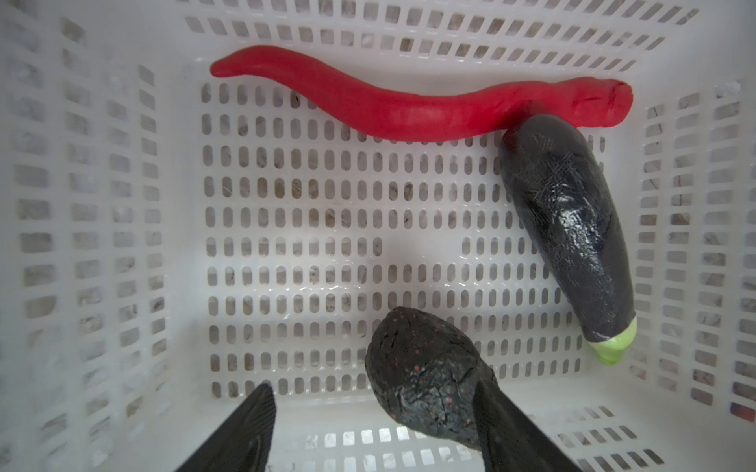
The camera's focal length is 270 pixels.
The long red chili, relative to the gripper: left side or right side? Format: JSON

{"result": "right"}

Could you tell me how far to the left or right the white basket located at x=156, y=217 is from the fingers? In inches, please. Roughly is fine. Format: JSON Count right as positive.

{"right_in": -4}

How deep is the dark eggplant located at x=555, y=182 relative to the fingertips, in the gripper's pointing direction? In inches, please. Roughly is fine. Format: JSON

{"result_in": 3}

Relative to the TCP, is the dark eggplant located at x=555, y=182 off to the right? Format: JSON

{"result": true}

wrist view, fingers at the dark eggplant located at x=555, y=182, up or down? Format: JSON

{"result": "up"}

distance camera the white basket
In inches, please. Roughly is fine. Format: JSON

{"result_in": 5}

